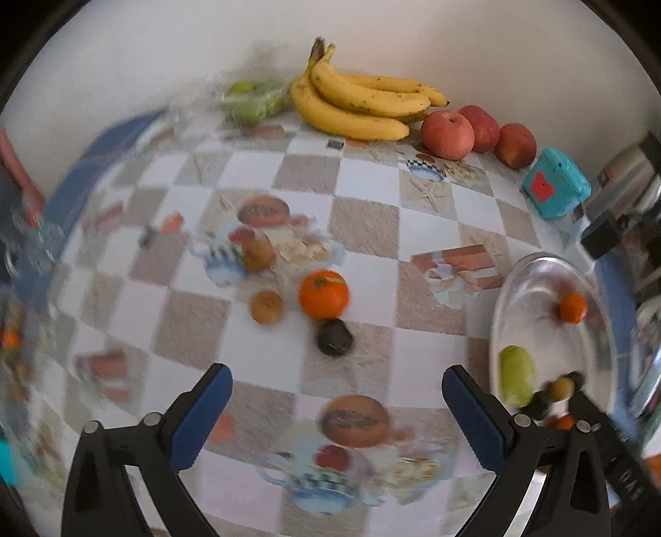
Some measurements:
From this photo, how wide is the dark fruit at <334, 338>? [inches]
1.0 in
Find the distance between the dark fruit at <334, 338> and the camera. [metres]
0.169 m
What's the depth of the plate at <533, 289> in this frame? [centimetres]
21.1 cm
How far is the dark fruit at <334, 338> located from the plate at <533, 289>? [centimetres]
22.0 cm
